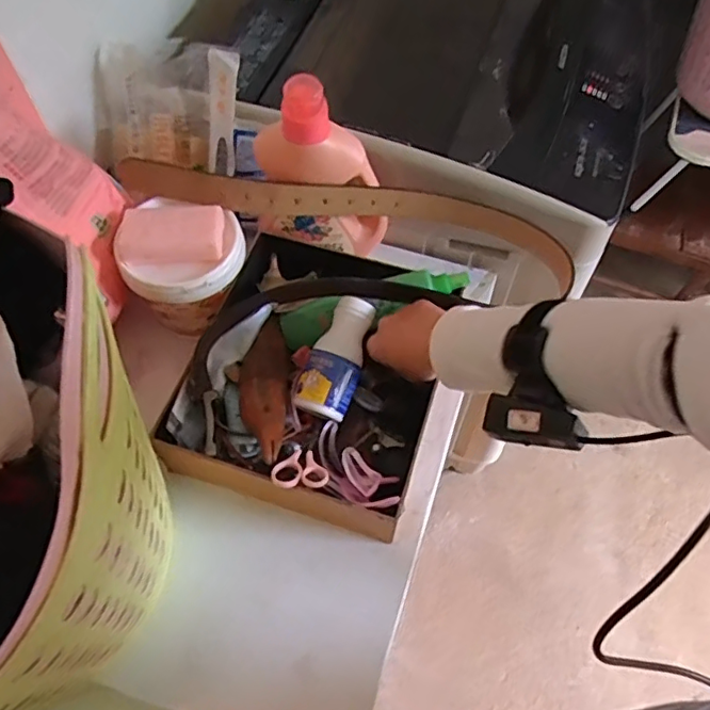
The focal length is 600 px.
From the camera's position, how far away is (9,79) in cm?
56.9

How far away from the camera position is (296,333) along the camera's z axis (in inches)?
26.26

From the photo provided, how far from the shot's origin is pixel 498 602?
126.1 centimetres

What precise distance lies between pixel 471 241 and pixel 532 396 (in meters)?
0.349

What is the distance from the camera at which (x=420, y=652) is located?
122.7cm

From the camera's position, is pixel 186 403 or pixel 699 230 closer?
pixel 186 403

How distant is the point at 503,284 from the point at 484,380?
1.022 feet

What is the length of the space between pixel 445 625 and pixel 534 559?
0.252 metres

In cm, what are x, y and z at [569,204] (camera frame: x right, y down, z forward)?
(23.9, -16.8, 67.2)

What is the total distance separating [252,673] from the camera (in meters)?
0.548

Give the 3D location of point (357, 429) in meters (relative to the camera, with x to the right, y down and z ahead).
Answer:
(0.003, 0.076, 0.619)

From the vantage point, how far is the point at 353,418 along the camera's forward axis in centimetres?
62.5

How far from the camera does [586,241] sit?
2.296 ft

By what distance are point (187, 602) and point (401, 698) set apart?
81.4 cm

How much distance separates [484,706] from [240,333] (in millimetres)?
972

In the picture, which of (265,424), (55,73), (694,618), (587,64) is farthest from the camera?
(694,618)

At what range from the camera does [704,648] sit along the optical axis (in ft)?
3.980

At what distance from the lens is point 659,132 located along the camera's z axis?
47.31 inches

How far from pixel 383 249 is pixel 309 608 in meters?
0.436

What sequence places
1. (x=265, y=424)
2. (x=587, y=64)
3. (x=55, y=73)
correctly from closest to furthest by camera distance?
(x=265, y=424) → (x=55, y=73) → (x=587, y=64)

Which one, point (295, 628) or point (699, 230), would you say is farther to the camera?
point (699, 230)

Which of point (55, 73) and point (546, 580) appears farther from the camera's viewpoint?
point (546, 580)

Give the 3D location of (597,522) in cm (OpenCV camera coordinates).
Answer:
(52.8, 36.5, 131.6)
